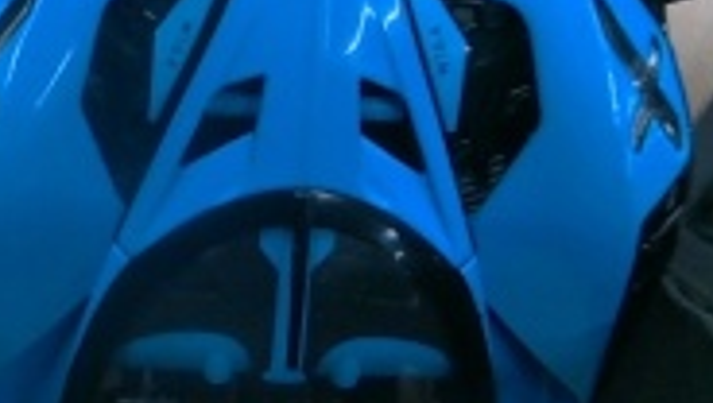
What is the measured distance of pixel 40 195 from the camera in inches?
2.58

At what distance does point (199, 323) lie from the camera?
0.07 metres

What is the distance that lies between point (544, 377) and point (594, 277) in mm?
10

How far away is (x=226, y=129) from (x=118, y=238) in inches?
0.51

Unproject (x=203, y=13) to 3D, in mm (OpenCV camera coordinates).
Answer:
(-12, -14, 64)

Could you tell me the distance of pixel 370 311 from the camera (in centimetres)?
7.1

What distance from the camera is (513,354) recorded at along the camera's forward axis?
78mm

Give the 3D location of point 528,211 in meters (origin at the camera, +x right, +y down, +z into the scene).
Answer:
(0.014, 0.001, 0.074)

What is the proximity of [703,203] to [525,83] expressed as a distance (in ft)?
0.46

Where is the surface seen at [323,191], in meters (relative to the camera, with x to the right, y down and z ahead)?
(-0.003, -0.001, 0.067)

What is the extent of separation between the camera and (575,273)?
0.08 meters

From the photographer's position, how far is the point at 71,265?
68mm

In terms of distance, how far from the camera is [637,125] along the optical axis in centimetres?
7.3

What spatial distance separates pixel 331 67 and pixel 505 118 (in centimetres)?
1.5

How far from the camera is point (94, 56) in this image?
0.06 metres

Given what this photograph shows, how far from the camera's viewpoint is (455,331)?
73 mm
